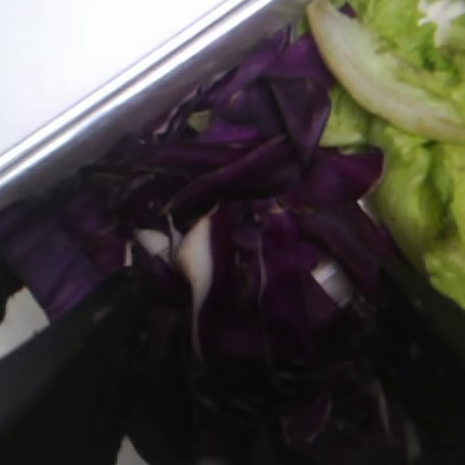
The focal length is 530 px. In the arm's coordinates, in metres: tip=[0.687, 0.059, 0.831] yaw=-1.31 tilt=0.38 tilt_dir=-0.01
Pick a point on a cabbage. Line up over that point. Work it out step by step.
Cabbage: at (249, 239)
Spot straight below the gripper: (257, 290)
Error right in the picture ~ -0.002 m
Error up in the picture ~ 0.013 m
Picture right, in the arm's axes = (cos(yaw), sin(yaw)) = (cos(-1.31), sin(-1.31)) = (0.258, -0.966)
Picture up, in the arm's axes = (-sin(yaw), cos(yaw)) = (0.966, 0.258)
Move = error right * picture right + error up * picture up = -0.002 * (0.258, -0.966) + 0.013 * (0.966, 0.258) = (0.012, 0.005) m
Goal = tip + move = (0.687, 0.059) + (0.012, 0.005) = (0.699, 0.064) m
Length of the move = sqrt(0.012**2 + 0.005**2) = 0.013 m
Lined up before moving (within 0.02 m)? 0.013 < 0.02, so yes
